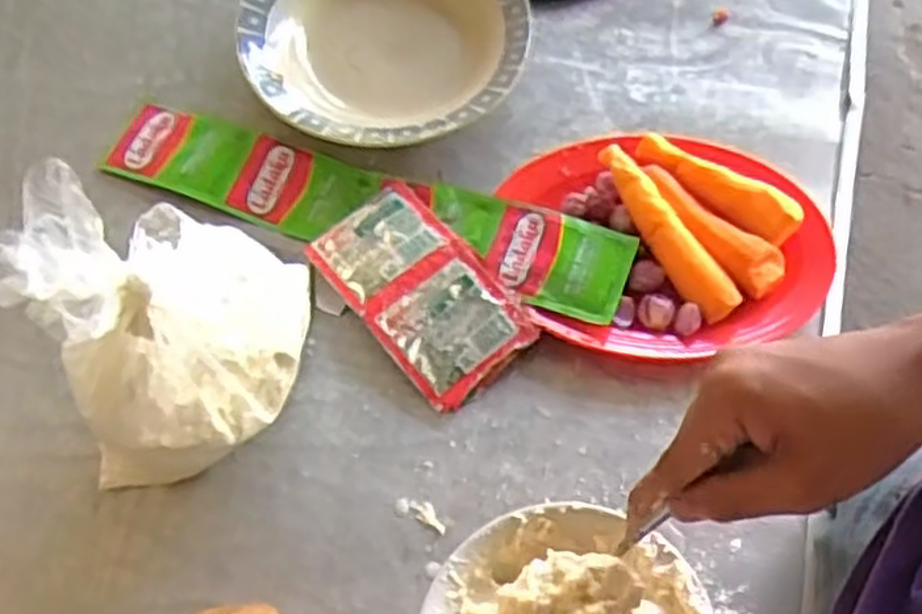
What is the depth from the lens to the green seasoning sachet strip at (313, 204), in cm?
60.5
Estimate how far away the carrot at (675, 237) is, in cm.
59.4
